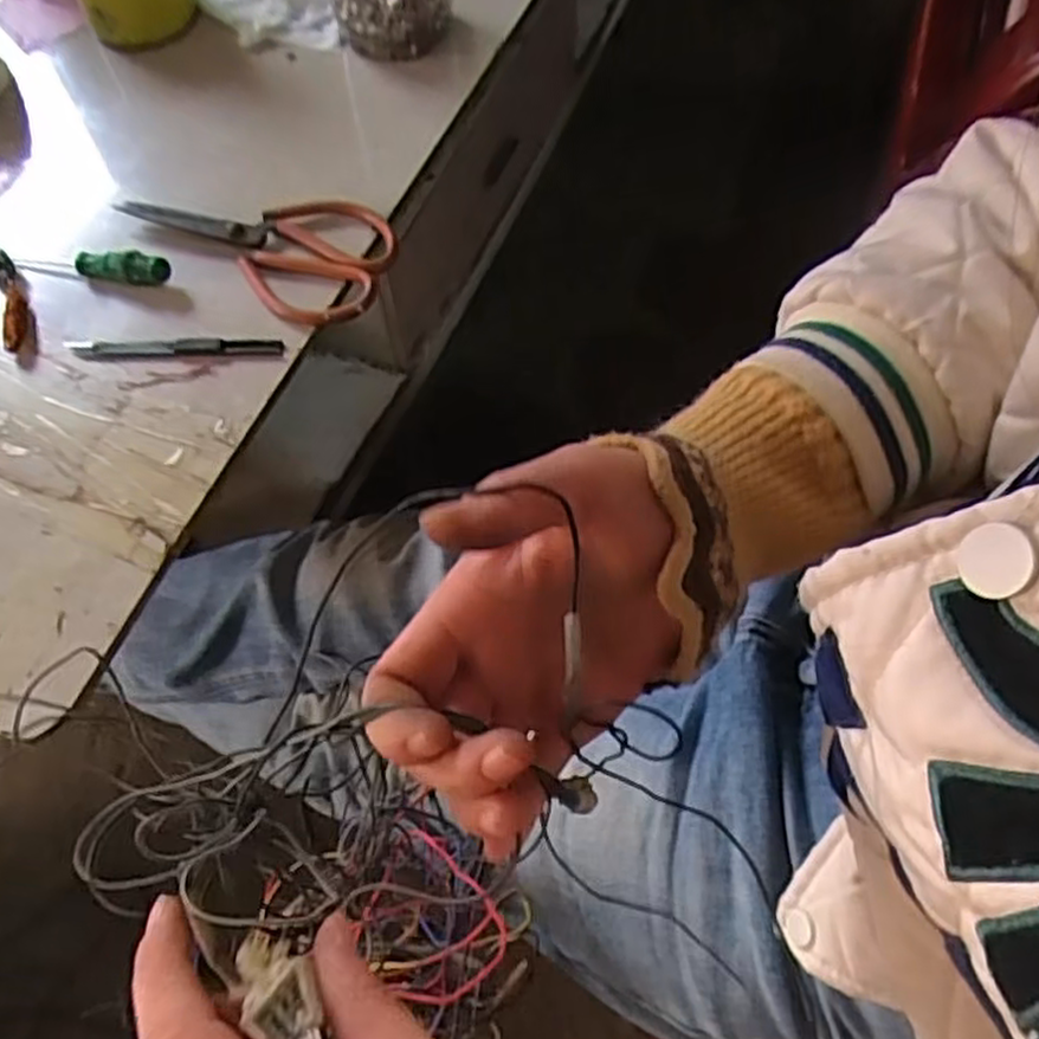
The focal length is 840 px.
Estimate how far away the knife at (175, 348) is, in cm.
53.8
